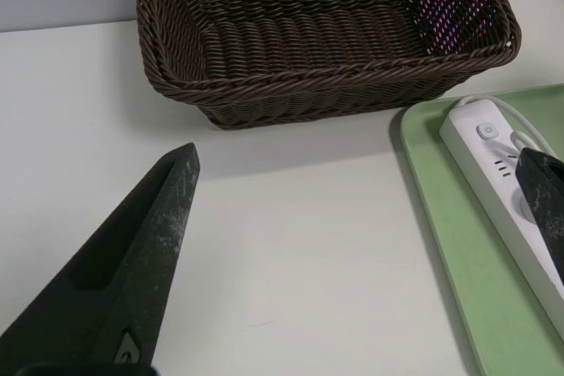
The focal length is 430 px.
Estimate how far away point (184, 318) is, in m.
0.319
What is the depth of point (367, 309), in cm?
33.0
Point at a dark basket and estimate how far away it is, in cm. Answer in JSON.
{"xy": [307, 25], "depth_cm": 46.0}
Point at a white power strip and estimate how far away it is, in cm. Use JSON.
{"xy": [476, 130], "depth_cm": 37.9}
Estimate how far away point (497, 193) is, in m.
0.350
